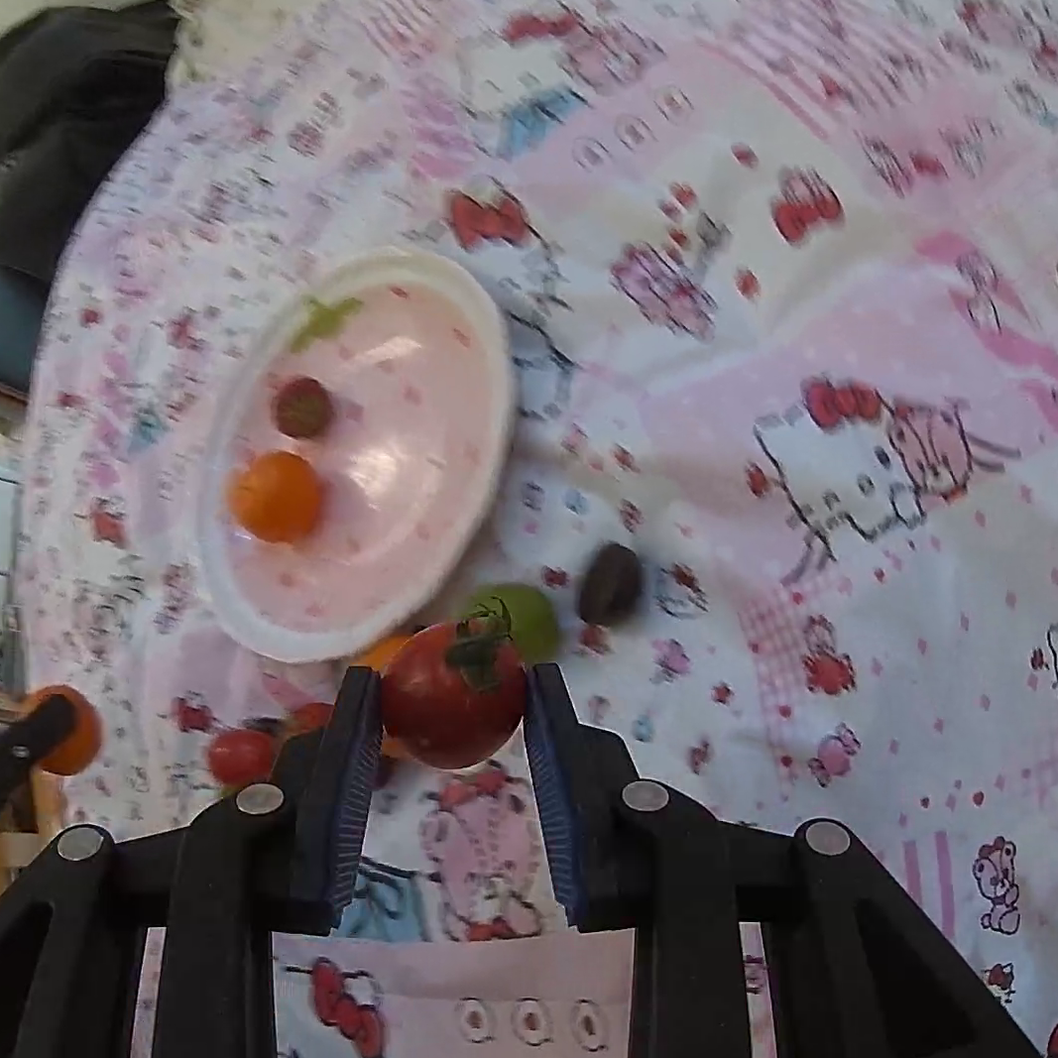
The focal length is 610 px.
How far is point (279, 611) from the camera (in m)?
0.278
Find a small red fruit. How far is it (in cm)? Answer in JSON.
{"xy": [242, 755], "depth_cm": 23.2}
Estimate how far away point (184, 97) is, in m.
0.618
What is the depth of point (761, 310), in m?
0.180
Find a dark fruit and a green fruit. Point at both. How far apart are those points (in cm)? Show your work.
Dark fruit: at (609, 581), depth ≈ 18.4 cm
Green fruit: at (532, 619), depth ≈ 19.4 cm
Offset across the image ≈ 2.6 cm
Depth offset = 19.4 - 18.4 = 1.0 cm
Straight-line distance = √(offset across the image² + depth offset²) = √(2.6² + 1.0²) = 2.8 cm
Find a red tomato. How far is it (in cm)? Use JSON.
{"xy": [453, 693], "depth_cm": 11.3}
